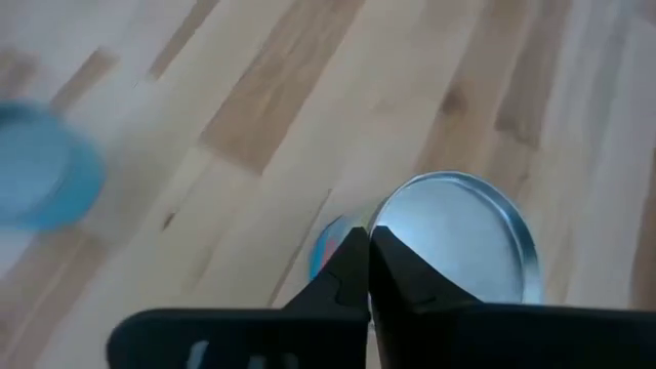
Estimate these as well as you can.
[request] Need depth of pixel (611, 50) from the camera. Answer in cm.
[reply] About 27.4 cm.
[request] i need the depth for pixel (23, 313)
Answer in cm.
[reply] About 16.6 cm.
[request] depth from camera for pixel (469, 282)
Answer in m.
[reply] About 0.134 m.
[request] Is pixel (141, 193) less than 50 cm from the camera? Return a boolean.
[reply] True
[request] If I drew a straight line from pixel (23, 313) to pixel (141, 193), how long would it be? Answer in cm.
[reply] About 8.0 cm.
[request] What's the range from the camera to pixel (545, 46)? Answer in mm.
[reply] About 264 mm.
